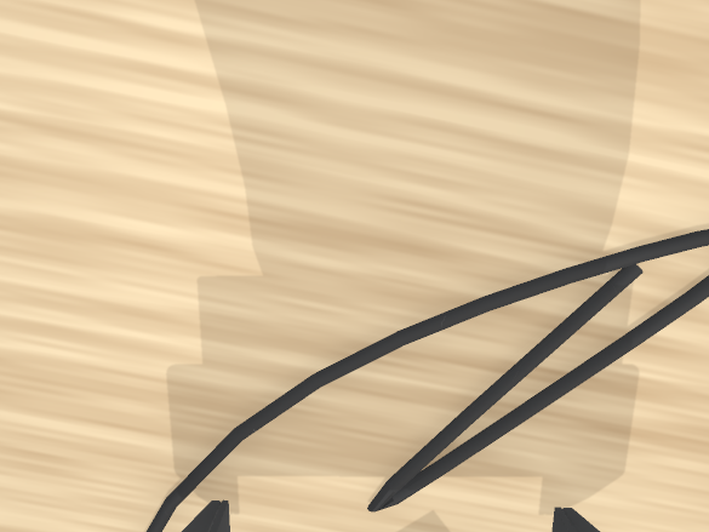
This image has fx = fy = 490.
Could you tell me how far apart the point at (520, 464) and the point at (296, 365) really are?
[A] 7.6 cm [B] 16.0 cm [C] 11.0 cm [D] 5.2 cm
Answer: [A]
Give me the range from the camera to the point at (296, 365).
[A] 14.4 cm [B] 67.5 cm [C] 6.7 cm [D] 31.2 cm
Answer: [A]
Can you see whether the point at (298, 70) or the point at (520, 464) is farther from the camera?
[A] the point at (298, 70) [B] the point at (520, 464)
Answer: [B]
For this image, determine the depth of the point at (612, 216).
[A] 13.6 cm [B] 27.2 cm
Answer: [A]
